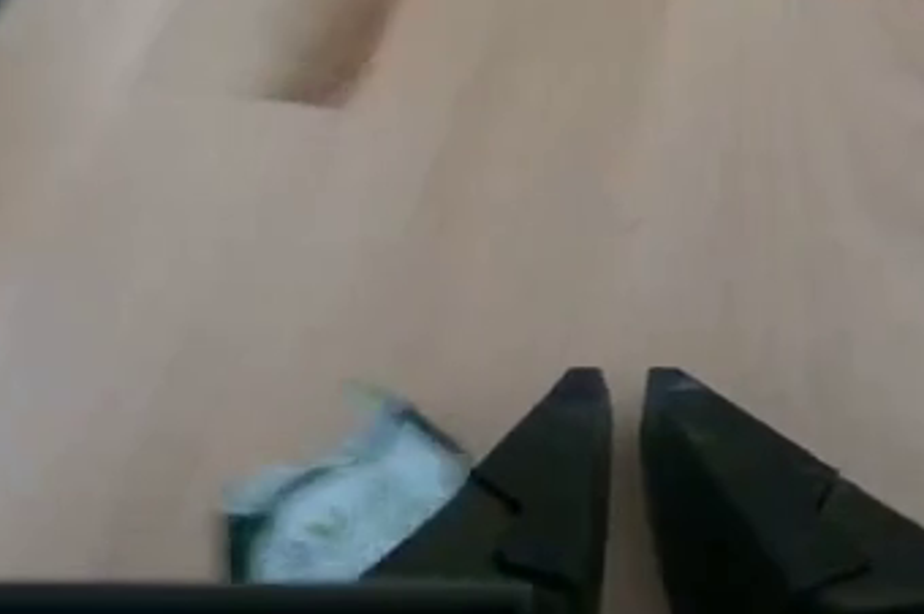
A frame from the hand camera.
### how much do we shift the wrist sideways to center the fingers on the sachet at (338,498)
0.035 m left

